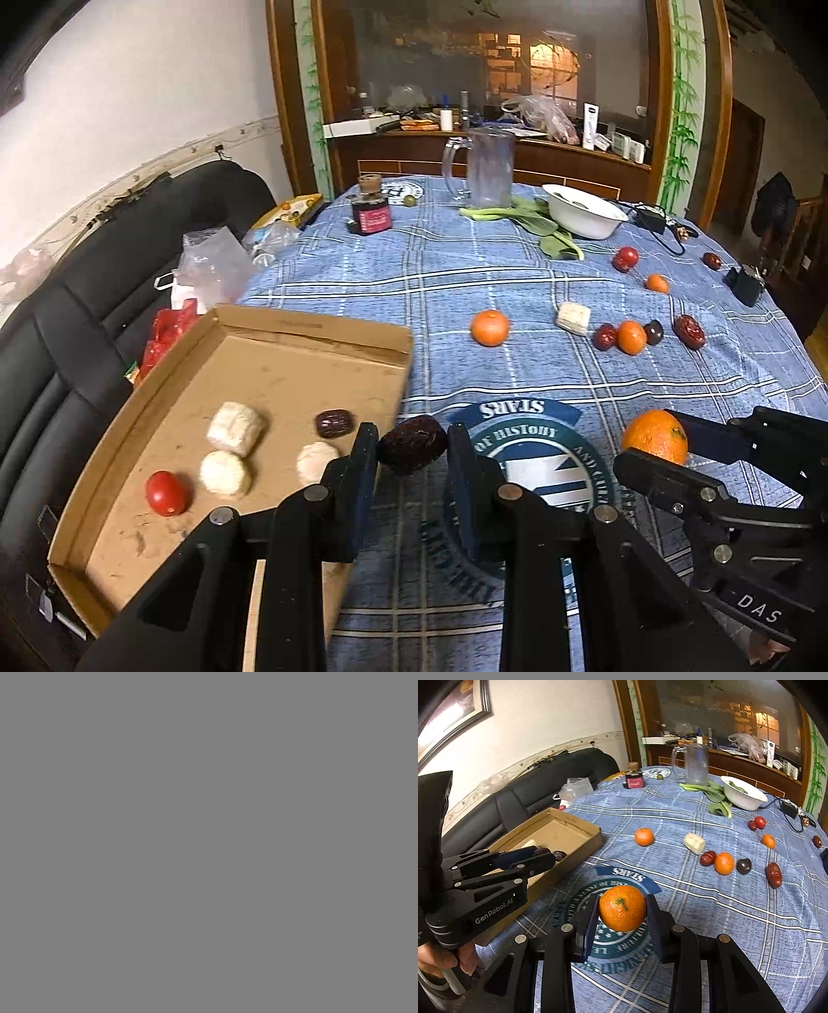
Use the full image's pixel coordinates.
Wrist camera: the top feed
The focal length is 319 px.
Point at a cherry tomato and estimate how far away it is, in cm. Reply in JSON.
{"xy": [166, 493], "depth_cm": 13.8}
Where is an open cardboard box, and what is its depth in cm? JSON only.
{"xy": [310, 331], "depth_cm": 26.1}
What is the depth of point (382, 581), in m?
0.144
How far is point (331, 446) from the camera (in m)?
0.187
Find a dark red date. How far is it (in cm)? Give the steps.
Position in the image: (412, 443)
Opposite edges: (398, 424), (427, 467)
Apparent size = sqrt((427 - 398)^2 + (467 - 424)^2) = 52 px
Real size: about 2.0 cm
Depth = focal length * real size / apparent size = 319 * 2.0 / 52 = 12.3 cm
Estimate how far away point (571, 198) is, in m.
0.460
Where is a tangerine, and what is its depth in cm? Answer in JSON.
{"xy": [655, 438], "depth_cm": 10.3}
